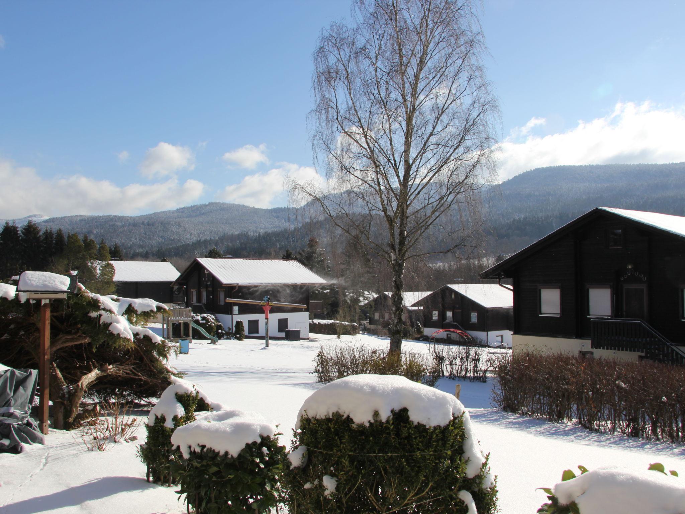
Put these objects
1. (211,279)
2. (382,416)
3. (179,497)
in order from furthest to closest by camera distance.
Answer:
(211,279) → (179,497) → (382,416)

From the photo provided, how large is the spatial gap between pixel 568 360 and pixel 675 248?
9782 millimetres

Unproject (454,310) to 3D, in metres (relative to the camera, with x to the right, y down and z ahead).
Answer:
(11.04, 5.22, 47.88)

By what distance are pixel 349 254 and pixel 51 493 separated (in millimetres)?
13050

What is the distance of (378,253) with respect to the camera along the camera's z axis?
55.3ft

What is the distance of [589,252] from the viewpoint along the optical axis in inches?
819

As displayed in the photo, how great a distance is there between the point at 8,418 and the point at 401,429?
22.6 ft

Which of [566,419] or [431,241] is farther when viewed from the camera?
[431,241]

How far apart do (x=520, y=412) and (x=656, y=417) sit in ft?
9.52

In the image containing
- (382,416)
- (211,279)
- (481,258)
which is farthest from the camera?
(211,279)

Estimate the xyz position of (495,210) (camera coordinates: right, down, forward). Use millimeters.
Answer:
(5228, -1575, 16656)

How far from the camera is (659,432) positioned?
9039mm

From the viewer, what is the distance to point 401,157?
16438mm

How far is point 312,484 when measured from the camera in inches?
144

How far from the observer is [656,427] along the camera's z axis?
28.9ft

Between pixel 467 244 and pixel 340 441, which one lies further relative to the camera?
pixel 467 244

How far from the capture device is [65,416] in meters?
8.82

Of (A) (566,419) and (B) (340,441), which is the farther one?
(A) (566,419)

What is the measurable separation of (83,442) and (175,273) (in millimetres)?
56393

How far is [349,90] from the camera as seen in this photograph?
16594 millimetres

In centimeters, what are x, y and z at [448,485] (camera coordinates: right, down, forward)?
(77, 167, 356)

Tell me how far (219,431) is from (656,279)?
19.2 m

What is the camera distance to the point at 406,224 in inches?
654
